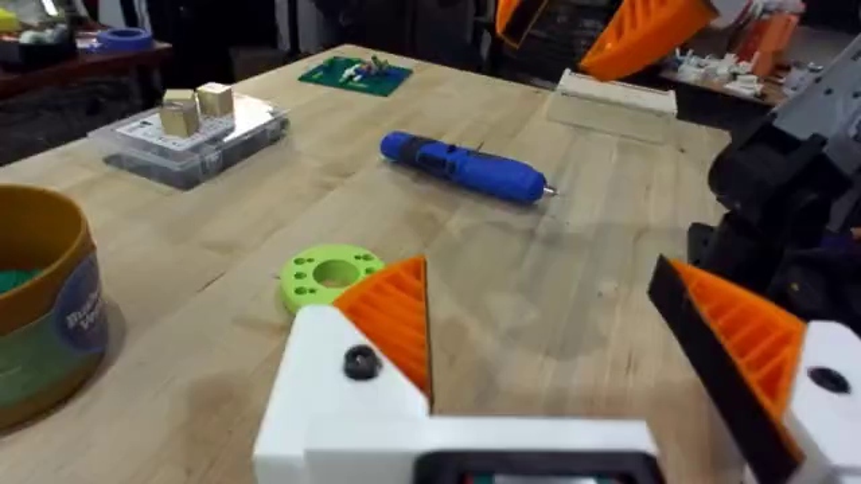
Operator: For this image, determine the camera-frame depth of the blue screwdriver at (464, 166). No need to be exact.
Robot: 56 centimeters
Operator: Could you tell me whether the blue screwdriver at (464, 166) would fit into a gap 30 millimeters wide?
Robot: no
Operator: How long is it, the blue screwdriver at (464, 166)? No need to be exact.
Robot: 22 centimeters
